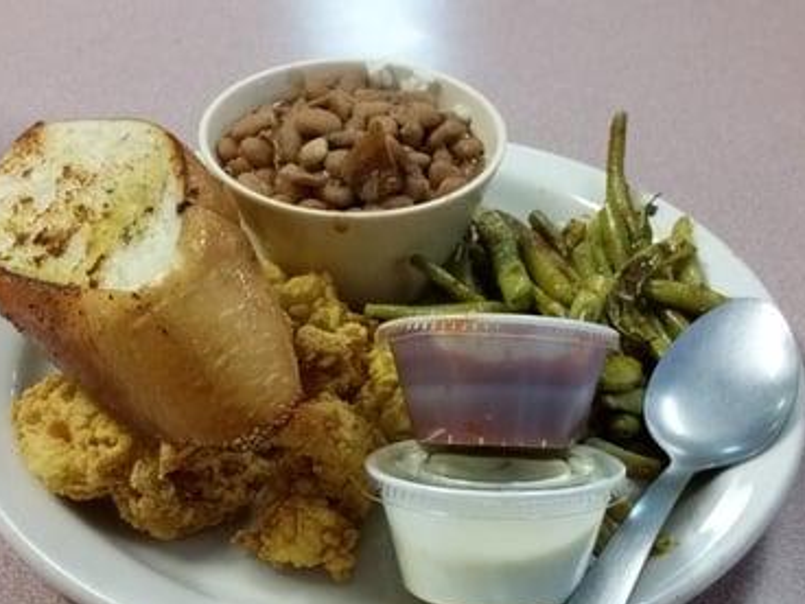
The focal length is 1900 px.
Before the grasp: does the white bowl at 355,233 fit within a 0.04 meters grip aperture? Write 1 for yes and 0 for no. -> 0
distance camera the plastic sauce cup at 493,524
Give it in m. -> 0.471 meters.
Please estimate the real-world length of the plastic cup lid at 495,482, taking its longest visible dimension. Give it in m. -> 0.065 meters.
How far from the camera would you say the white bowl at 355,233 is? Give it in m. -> 0.581 meters.
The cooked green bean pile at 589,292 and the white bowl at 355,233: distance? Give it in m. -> 0.076 meters.
